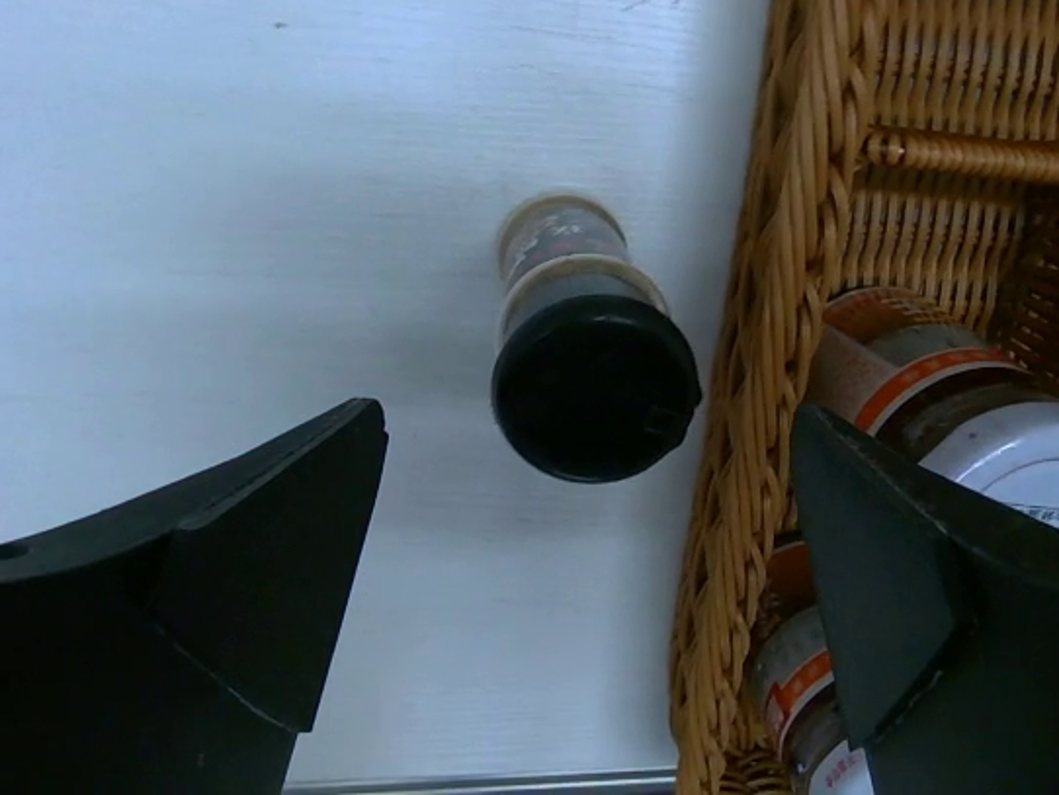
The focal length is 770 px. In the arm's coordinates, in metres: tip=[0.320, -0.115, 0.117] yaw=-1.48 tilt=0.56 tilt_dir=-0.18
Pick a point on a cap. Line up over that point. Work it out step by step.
Cap: pixel (596, 376)
Going straight down, the gripper lands at: (582, 419)
Error right in the image ~ 0.003 m
Error up in the image ~ 0.009 m
Image right, in the arm's axes = (cos(yaw), sin(yaw)) = (cos(-1.48), sin(-1.48)) = (0.091, -0.996)
Image up, in the arm's axes = (-sin(yaw), cos(yaw)) = (0.996, 0.091)
Move = error right * image right + error up * image up = 0.003 * (0.091, -0.996) + 0.009 * (0.996, 0.091) = (0.009, -0.002) m
New position = tip + move = (0.320, -0.115) + (0.009, -0.002) = (0.329, -0.117) m
Length of the move = sqrt(0.009**2 + (-0.002)**2) = 0.009 m
Lined up already (within 0.02 m)? 0.009 < 0.02, so yes
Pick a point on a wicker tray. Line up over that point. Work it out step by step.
Wicker tray: pixel (987, 112)
Going straight down, the gripper lands at: (582, 419)
Error right in the image ~ 0.140 m
Error up in the image ~ 0.050 m
Image right, in the arm's axes = (cos(yaw), sin(yaw)) = (cos(-1.48), sin(-1.48)) = (0.091, -0.996)
Image up, in the arm's axes = (-sin(yaw), cos(yaw)) = (0.996, 0.091)
Move = error right * image right + error up * image up = 0.140 * (0.091, -0.996) + 0.050 * (0.996, 0.091) = (0.063, -0.135) m
New position = tip + move = (0.320, -0.115) + (0.063, -0.135) = (0.383, -0.250) m
Length of the move = sqrt(0.063**2 + (-0.135)**2) = 0.149 m
Lined up already (within 0.02 m)? 0.149 >= 0.02, so no
